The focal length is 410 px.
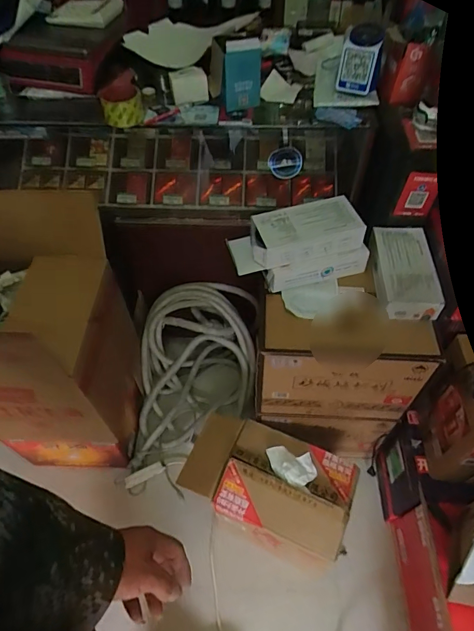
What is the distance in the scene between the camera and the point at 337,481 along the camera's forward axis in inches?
39.39

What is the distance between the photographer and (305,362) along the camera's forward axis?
0.87m

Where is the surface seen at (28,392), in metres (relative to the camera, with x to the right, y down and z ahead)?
(-0.430, 0.159, 0.852)

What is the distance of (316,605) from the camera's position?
3.597 ft

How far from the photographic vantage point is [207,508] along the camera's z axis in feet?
3.97

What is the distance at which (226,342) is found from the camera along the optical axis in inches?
52.71

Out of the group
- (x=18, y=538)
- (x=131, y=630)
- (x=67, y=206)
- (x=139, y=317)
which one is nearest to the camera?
(x=18, y=538)

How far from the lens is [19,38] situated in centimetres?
87.2

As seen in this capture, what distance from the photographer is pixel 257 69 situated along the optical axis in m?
0.89

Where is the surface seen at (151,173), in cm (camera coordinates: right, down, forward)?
(-23.4, -38.7, 112.6)

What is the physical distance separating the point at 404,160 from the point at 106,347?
0.92 meters

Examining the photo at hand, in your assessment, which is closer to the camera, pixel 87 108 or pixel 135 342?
pixel 87 108

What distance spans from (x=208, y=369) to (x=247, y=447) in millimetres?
484

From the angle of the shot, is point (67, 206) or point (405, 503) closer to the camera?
point (67, 206)

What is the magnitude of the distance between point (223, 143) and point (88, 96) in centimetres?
37.5

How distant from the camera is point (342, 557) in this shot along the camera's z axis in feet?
3.74

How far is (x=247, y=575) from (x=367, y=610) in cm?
32.3

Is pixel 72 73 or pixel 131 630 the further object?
pixel 131 630

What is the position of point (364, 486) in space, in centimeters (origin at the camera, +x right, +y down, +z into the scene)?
(38.5, 51.9, 124.9)

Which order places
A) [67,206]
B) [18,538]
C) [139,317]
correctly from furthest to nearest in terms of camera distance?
[139,317]
[67,206]
[18,538]

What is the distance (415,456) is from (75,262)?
95.4cm

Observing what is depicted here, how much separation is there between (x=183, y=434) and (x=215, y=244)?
0.62m

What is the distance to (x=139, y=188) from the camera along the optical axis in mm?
1113
